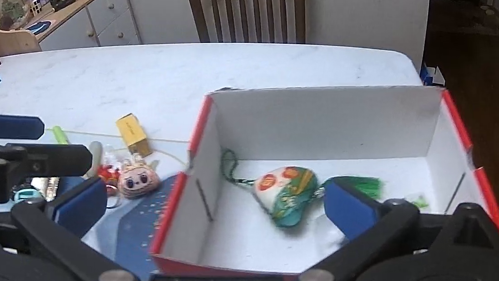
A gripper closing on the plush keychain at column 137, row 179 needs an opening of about 5.2 cm.
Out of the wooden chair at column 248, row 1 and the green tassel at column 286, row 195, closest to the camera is the green tassel.
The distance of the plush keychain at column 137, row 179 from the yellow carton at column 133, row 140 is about 7.1 cm.
